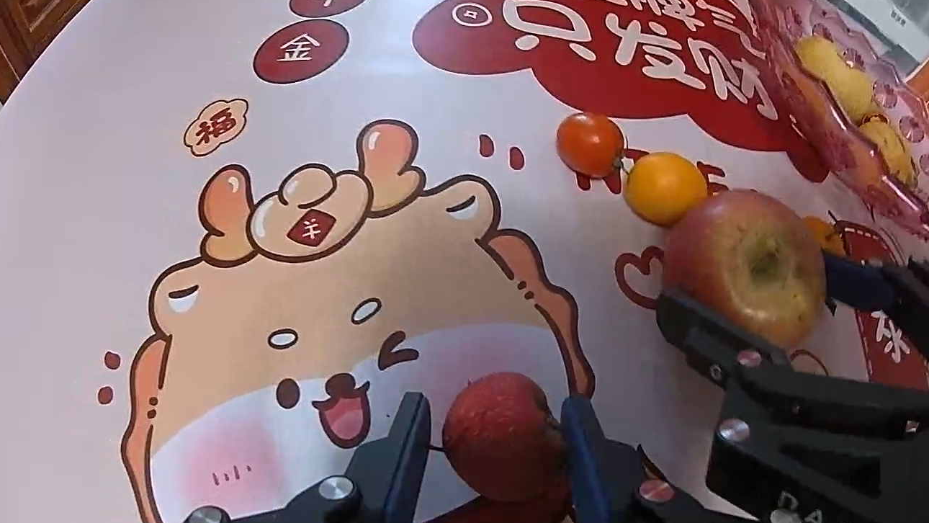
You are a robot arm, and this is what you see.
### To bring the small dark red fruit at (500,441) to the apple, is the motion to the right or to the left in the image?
Right

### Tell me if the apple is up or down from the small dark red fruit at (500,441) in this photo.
Up

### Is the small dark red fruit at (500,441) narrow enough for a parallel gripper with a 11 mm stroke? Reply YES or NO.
NO

